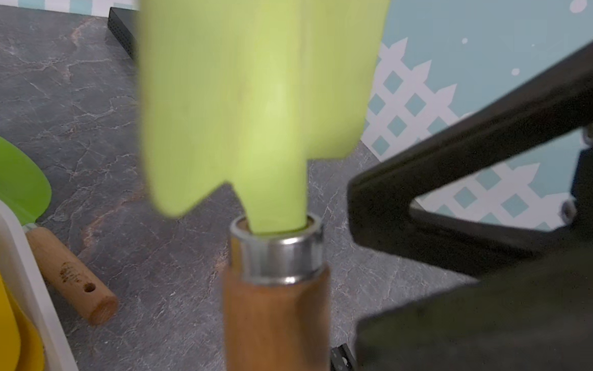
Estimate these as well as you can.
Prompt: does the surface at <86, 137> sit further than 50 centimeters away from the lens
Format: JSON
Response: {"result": false}

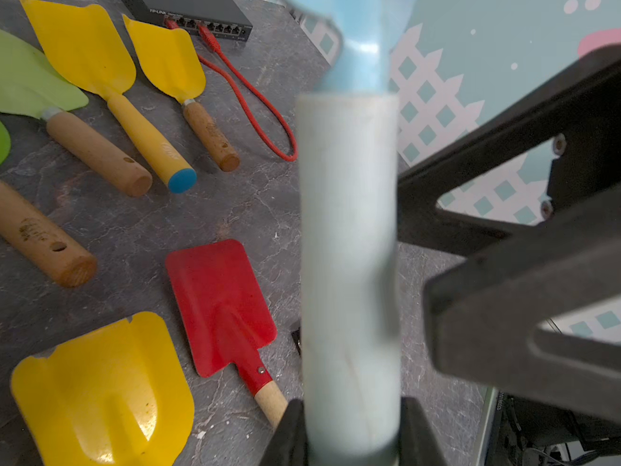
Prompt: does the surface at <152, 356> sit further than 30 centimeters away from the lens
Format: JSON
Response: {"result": false}

